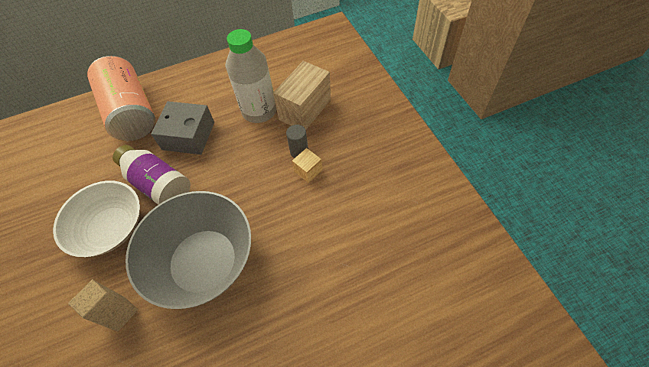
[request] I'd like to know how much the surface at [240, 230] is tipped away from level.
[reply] ~60 deg
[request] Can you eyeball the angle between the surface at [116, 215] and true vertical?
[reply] ~90 deg
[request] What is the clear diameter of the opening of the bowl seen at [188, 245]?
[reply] ~13.3 cm
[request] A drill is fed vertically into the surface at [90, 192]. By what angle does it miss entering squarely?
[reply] ~64 deg
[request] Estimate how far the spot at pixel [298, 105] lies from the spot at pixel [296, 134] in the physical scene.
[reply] ~4.3 cm
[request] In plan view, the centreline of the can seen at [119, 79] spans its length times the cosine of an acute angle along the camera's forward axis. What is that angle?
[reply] ~25 deg
